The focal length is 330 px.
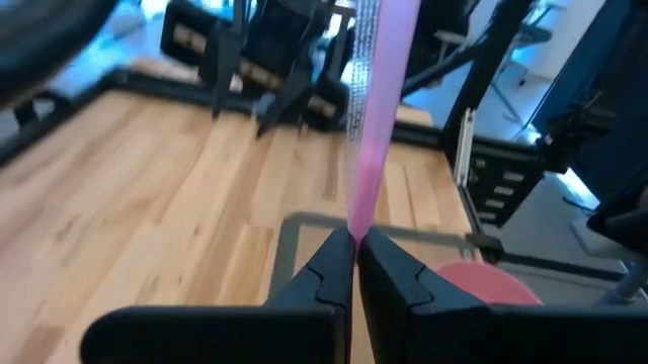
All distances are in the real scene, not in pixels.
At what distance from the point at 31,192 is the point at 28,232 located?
77mm

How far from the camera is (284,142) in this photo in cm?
65.4

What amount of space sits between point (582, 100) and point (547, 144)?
0.372ft

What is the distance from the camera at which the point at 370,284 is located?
85mm

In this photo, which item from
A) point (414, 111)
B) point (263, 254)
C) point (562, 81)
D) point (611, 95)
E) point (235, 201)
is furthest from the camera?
point (562, 81)

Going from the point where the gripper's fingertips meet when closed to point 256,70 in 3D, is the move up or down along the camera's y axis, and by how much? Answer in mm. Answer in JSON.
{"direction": "up", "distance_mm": 132}

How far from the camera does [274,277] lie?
0.42 meters

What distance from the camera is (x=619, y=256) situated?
0.64 m

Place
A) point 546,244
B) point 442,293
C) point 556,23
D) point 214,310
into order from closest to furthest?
point 214,310
point 442,293
point 546,244
point 556,23

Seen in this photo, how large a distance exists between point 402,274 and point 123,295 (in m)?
0.40

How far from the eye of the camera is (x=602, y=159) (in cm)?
220.3

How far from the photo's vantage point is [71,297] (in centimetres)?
35.6

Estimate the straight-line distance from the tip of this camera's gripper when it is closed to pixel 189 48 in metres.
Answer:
0.28

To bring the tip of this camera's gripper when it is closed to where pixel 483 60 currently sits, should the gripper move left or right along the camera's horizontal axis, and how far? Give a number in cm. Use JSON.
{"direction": "right", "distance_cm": 27.6}

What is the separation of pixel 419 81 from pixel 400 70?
60.1cm

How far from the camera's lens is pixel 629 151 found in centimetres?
204.3

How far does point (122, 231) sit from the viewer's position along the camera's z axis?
432 millimetres

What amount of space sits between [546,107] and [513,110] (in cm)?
42.6

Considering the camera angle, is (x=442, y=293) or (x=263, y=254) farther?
(x=263, y=254)

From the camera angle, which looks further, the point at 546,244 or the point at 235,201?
the point at 546,244

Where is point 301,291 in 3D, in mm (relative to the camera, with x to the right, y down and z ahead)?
(-5, 21, 63)

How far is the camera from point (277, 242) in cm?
46.3

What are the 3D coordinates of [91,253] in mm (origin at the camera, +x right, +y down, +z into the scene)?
(-289, 84, 400)

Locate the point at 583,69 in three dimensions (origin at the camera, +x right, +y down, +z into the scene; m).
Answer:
(1.976, -0.891, 2.489)

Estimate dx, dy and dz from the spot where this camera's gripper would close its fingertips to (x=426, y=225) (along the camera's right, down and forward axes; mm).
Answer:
(156, 49, 432)

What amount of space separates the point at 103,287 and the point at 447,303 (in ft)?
1.40

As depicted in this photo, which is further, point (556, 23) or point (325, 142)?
point (556, 23)
